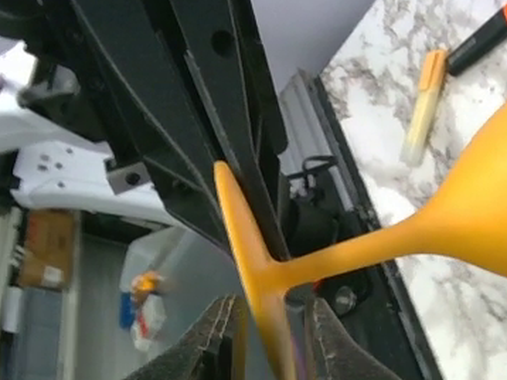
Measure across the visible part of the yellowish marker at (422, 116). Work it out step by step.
Real size ~ 11.8 cm
Edges: (410, 165), (439, 49)
Size in the image = sqrt((439 - 410)**2 + (165 - 49)**2) = 120 px
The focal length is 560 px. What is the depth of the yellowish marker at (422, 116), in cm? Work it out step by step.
Depth = focal length * real size / size in the image = 560 * 11.8 / 120 = 55.1 cm
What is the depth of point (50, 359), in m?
2.17
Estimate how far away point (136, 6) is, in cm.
17.8
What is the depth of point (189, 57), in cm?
18.6
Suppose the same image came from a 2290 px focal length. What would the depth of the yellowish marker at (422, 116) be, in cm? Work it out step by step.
Depth = focal length * real size / size in the image = 2290 * 11.8 / 120 = 225.2 cm
